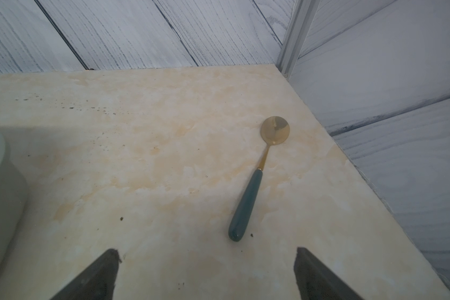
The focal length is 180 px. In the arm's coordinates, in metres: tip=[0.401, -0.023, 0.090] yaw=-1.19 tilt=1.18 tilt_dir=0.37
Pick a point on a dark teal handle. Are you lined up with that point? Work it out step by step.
Dark teal handle: pixel (243, 211)
Going straight down, the gripper lands at: (204, 277)
Error right in the picture ≈ 0.039 m
Error up in the picture ≈ 0.052 m
Picture right, in the arm's axes = (cos(yaw), sin(yaw)) = (cos(-1.19), sin(-1.19)) = (0.372, -0.928)
Picture up, in the arm's axes = (-sin(yaw), cos(yaw)) = (0.928, 0.372)
Move = error right * picture right + error up * picture up = 0.039 * (0.372, -0.928) + 0.052 * (0.928, 0.372) = (0.063, -0.017) m
Goal = tip + move = (0.401, -0.023) + (0.063, -0.017) = (0.464, -0.040) m
Length of the move = sqrt(0.063^2 + (-0.017)^2) = 0.065 m
Lined up (within 0.02 m)? 0.065 >= 0.02, so no
